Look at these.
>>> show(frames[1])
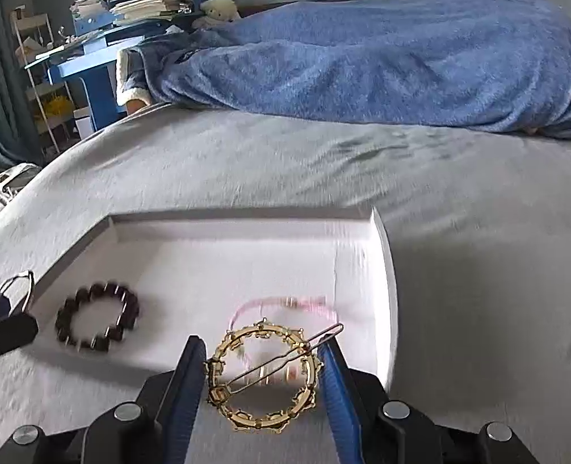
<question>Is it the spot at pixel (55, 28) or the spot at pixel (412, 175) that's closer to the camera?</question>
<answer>spot at pixel (412, 175)</answer>
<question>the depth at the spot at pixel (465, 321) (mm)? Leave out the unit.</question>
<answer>235</answer>
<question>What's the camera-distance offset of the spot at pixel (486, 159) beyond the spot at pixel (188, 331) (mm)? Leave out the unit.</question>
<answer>272</answer>
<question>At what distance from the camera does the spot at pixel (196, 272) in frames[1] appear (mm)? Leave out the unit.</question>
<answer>312</answer>
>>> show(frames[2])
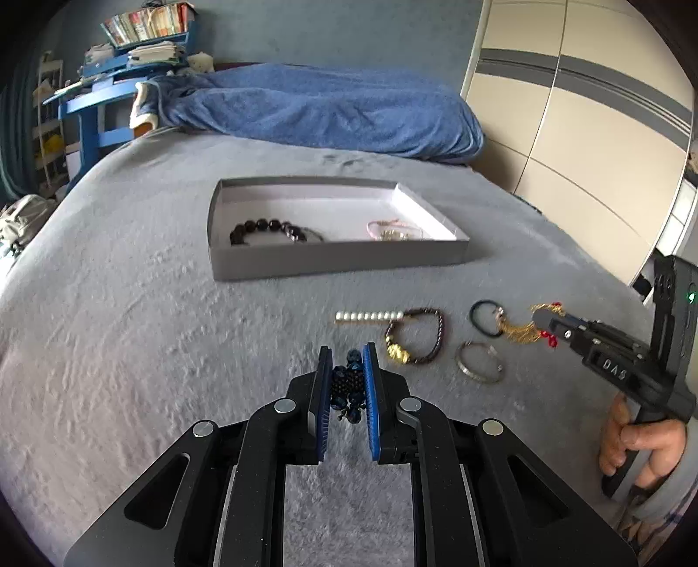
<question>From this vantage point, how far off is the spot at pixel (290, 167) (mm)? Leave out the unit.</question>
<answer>508</answer>
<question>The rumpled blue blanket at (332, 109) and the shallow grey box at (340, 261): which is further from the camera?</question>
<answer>rumpled blue blanket</answer>
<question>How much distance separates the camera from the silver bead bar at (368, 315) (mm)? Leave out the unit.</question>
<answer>220</answer>
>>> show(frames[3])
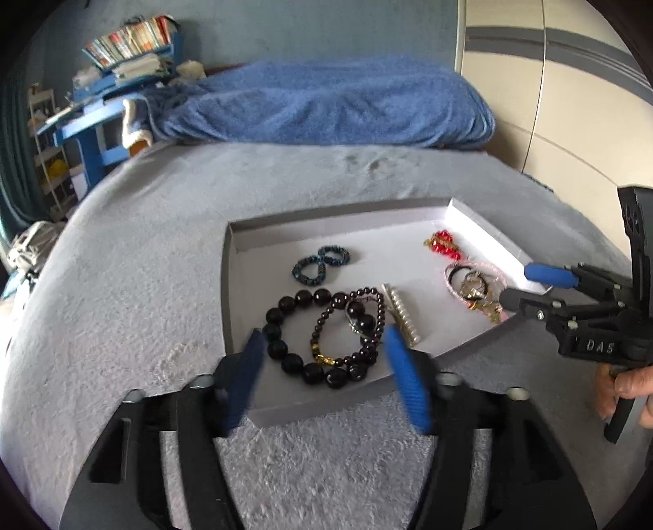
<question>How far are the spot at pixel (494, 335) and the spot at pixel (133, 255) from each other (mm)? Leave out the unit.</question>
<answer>379</answer>
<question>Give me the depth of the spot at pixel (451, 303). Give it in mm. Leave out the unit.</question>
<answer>209</answer>
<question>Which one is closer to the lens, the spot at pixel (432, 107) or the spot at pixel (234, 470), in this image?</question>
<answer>spot at pixel (234, 470)</answer>
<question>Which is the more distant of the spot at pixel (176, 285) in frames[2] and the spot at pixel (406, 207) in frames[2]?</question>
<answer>spot at pixel (406, 207) in frames[2]</answer>
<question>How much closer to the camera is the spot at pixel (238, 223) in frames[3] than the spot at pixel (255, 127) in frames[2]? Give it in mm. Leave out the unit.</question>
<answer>519</answer>
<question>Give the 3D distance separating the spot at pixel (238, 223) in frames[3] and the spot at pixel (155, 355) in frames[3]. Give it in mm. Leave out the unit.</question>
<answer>149</answer>
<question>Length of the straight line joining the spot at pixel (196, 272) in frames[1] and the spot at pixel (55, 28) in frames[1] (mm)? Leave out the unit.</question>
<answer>2243</answer>
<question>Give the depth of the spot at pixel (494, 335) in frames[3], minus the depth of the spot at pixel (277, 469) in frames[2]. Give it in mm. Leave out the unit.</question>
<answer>104</answer>
